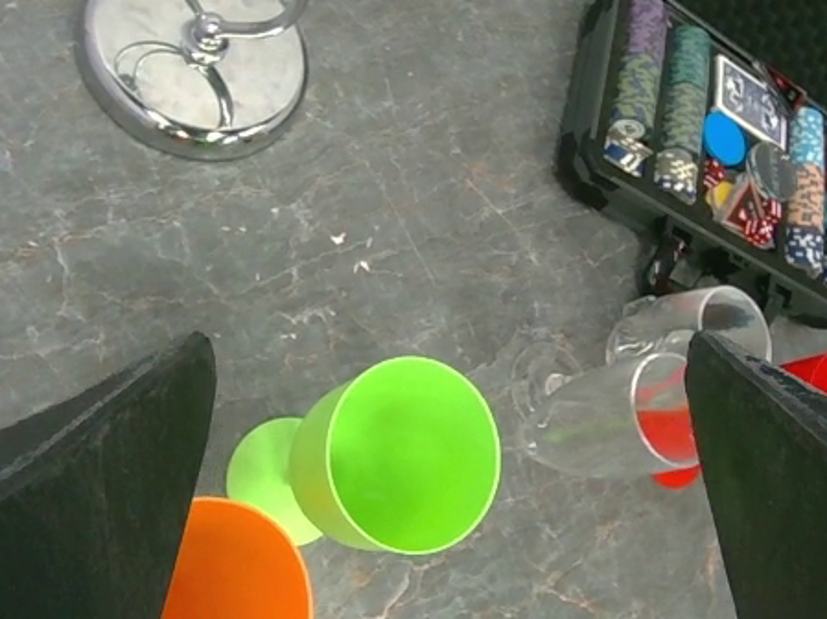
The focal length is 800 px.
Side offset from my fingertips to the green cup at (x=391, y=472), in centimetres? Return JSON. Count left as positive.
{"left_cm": 3}
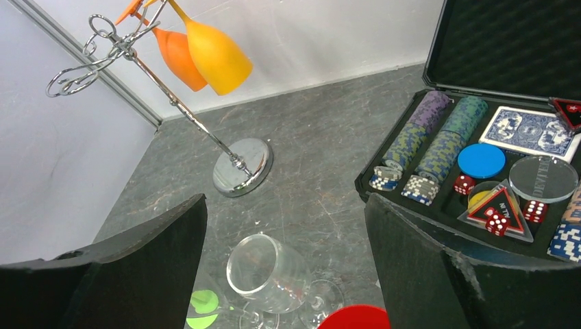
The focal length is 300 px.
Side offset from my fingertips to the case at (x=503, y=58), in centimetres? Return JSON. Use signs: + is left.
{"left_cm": -30}
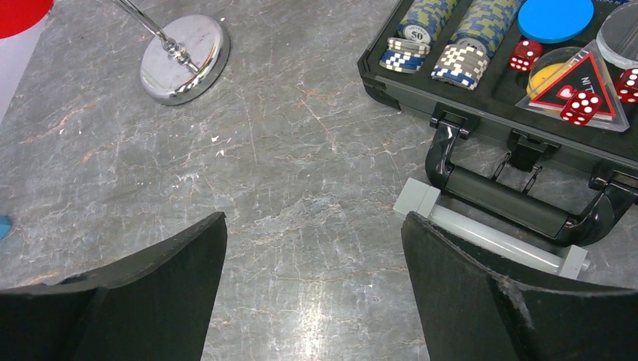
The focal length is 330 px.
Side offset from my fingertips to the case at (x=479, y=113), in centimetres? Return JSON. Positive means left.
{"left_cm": -13}
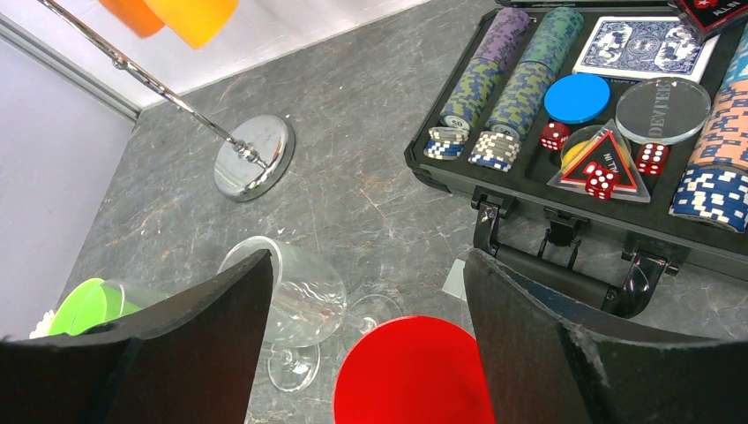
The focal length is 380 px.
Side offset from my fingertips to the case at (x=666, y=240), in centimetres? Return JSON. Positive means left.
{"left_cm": -20}
